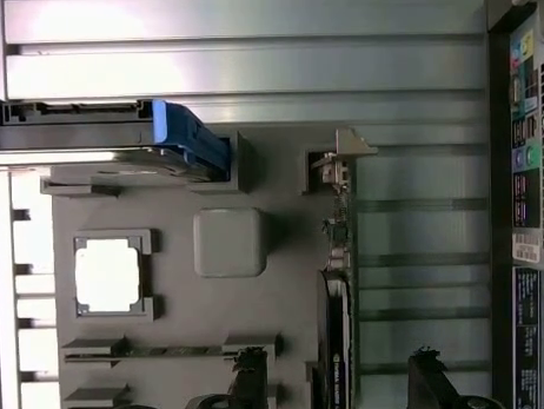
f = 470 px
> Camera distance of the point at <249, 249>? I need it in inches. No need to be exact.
8 in.
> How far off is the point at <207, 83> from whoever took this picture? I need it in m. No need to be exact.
0.34 m.
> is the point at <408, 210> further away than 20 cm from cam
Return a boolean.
True
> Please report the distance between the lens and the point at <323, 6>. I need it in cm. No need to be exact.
34 cm.
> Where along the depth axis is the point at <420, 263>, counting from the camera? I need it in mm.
325 mm.
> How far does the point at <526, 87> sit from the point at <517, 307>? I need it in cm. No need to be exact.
15 cm.
